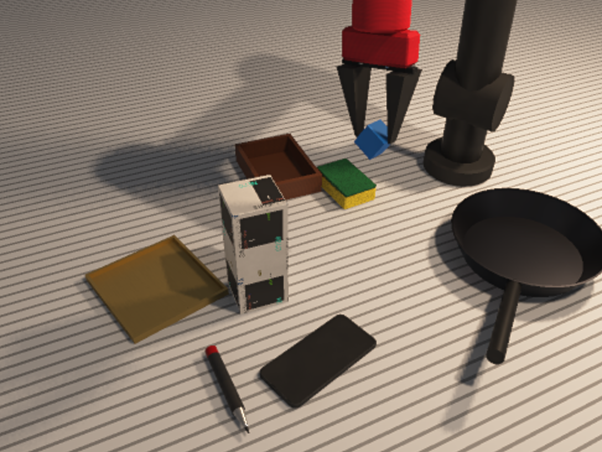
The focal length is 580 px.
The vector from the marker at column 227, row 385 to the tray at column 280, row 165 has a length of 510 mm.
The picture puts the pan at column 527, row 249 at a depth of 915 mm.
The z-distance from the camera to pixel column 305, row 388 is 702 mm.
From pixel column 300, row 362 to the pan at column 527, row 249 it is 430 mm.
